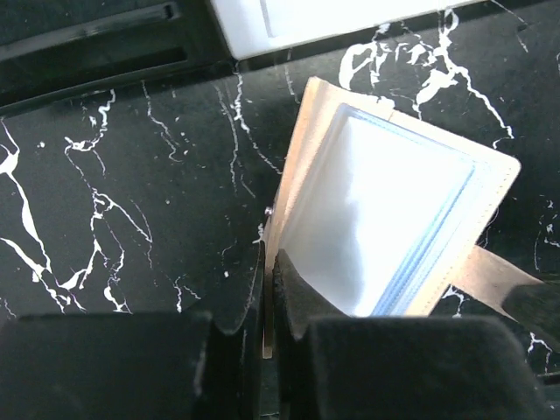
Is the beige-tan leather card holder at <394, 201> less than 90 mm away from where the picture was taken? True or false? false
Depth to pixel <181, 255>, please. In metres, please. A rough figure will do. 0.20 m
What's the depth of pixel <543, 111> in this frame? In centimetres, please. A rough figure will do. 16 cm
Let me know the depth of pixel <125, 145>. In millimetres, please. 174 mm
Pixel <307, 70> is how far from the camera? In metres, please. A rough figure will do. 0.16 m
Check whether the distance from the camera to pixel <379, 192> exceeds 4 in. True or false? true
